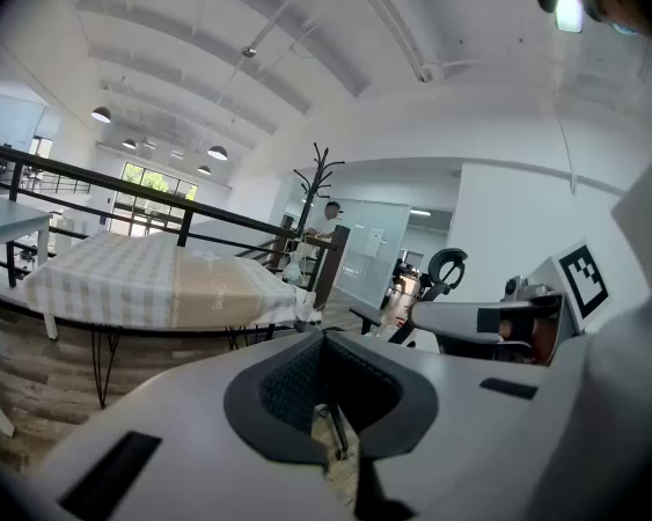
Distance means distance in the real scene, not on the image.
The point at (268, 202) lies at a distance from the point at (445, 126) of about 3.8 m.
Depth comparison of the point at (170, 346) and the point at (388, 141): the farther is the point at (388, 141).
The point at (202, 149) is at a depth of 4.2 m.
